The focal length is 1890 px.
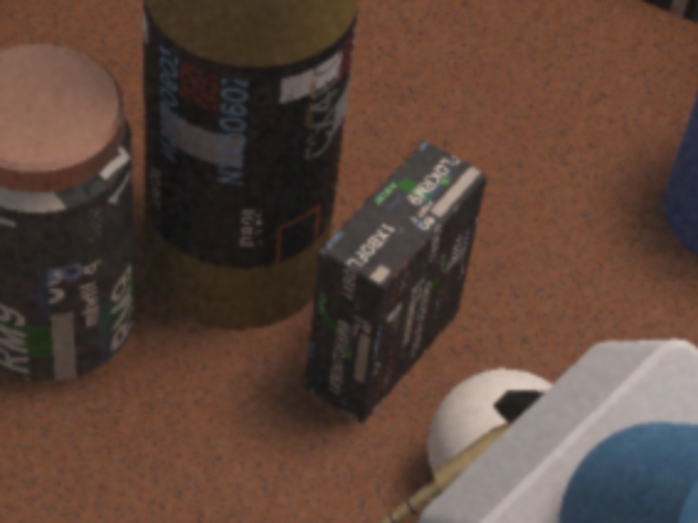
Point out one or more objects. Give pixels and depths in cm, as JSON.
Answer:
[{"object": "jar", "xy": [43, 210], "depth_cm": 65.2}]

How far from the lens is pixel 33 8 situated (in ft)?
2.84

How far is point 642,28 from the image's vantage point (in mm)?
889

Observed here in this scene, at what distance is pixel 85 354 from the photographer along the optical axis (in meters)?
0.72

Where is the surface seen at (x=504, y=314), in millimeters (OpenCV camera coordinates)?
(63, 22, 777)

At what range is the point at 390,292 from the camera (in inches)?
26.70

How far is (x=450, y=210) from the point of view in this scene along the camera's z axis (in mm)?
694

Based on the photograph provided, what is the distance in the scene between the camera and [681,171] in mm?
793

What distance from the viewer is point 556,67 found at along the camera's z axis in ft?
2.85

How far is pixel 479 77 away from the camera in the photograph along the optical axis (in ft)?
2.82
